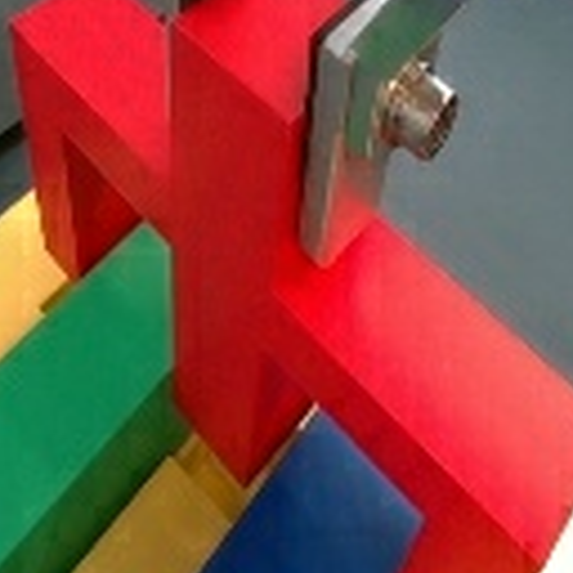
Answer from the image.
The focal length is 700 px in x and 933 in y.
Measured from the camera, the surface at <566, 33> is 457mm away.
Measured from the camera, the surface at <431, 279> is 152mm away.
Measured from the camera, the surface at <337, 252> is 136mm away.
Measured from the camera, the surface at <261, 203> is 132mm away.
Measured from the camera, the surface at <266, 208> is 131mm away.
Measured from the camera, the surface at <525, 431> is 134mm away.
